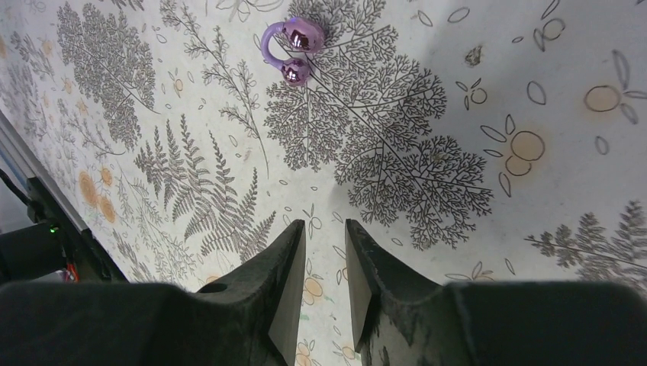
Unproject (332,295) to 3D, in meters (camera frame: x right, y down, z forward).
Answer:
(0.003, 0.062, 0.187)

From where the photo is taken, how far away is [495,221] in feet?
0.42

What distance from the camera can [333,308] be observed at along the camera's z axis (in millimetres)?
189

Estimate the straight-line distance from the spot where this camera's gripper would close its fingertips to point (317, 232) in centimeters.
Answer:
3.3

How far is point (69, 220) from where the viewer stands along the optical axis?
1.325ft

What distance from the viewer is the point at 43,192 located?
0.42m

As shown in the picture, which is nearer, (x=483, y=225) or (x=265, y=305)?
(x=265, y=305)

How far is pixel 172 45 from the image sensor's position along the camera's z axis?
8.30 inches

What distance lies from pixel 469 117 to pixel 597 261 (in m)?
0.07

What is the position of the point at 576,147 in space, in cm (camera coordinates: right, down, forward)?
(8.2, -1.3, 10.8)

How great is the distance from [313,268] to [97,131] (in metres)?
0.25

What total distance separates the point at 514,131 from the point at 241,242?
0.17 m

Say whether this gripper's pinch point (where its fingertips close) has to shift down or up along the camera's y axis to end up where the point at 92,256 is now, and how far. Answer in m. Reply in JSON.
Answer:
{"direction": "down", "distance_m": 0.064}

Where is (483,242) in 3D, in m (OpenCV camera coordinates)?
(0.063, 0.022, 0.133)

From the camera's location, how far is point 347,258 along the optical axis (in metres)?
0.15

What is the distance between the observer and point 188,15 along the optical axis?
0.642 ft

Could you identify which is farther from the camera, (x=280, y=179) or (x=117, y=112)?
(x=117, y=112)

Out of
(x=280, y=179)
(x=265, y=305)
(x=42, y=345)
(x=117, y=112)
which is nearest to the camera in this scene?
(x=42, y=345)

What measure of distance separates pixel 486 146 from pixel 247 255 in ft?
0.53

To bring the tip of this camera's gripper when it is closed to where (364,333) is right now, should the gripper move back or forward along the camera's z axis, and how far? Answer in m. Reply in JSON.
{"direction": "back", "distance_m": 0.065}

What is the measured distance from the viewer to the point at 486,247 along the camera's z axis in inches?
5.21

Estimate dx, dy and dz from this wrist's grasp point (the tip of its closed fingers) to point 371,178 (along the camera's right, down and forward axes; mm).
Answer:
(22, -22, 4)

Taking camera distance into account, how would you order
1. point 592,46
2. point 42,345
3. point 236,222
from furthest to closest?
1. point 236,222
2. point 592,46
3. point 42,345

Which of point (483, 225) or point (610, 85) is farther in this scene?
point (483, 225)

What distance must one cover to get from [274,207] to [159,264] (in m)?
0.17

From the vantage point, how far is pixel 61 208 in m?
0.41
